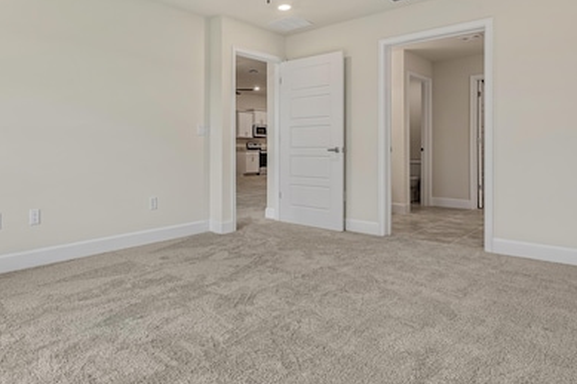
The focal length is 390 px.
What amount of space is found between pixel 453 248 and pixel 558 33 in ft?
7.08

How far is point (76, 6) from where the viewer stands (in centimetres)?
309

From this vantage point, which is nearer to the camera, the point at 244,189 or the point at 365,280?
the point at 365,280

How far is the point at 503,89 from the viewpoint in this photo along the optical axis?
398cm

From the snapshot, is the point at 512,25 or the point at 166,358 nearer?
the point at 166,358

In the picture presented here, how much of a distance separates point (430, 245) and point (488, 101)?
5.04 feet

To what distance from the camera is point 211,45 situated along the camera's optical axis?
14.5 ft

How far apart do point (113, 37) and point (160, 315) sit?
8.75ft

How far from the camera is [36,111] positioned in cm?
294

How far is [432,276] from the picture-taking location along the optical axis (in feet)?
11.1

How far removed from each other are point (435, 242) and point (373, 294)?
190 centimetres

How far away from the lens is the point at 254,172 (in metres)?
12.0

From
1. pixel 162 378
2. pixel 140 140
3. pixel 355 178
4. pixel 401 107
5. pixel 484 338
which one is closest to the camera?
pixel 162 378

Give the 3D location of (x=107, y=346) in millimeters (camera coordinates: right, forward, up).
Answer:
(-937, 1960, -783)

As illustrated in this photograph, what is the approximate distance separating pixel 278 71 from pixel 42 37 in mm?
3126

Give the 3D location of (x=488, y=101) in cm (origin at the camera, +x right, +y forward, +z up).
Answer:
(189, 408, 91)

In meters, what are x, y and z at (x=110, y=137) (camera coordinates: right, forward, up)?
(-1.76, 3.53, 0.54)

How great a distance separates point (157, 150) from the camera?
4005 millimetres

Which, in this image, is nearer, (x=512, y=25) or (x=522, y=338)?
(x=522, y=338)

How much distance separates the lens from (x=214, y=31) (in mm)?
4379

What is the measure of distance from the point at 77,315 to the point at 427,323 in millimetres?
2056

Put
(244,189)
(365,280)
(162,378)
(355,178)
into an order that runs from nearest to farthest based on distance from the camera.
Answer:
1. (162,378)
2. (365,280)
3. (355,178)
4. (244,189)

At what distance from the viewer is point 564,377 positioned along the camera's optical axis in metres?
2.06
